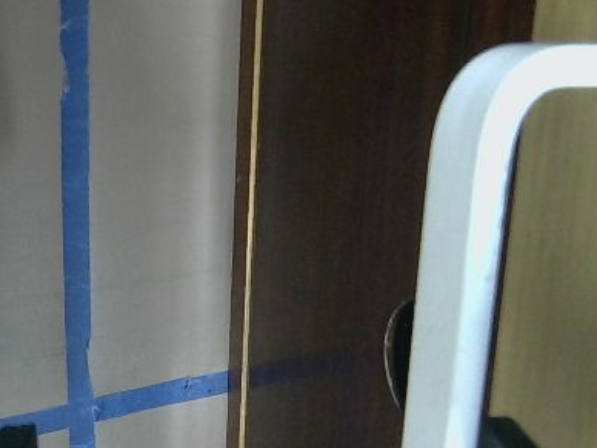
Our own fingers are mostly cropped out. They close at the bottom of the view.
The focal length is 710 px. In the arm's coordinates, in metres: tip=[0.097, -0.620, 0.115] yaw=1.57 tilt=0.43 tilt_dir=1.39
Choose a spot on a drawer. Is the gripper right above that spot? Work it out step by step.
Drawer: at (362, 119)
Where the gripper would land: (101, 283)
Offset right in the picture ~ 0.058 m
Offset up in the picture ~ 0.065 m
Picture right, in the arm's axes = (cos(yaw), sin(yaw)) = (cos(1.57), sin(1.57)) = (0.001, 1.000)
Picture up, in the arm's axes = (-sin(yaw), cos(yaw)) = (-1.000, 0.001)
Move = offset right * picture right + offset up * picture up = 0.058 * (0.001, 1.000) + 0.065 * (-1.000, 0.001) = (-0.065, 0.058) m
Goal = tip + move = (0.097, -0.620) + (-0.065, 0.058) = (0.032, -0.562) m
Length of the move = sqrt((-0.065)**2 + 0.058**2) = 0.087 m
Lined up (within 0.02 m)? 0.087 >= 0.02, so no
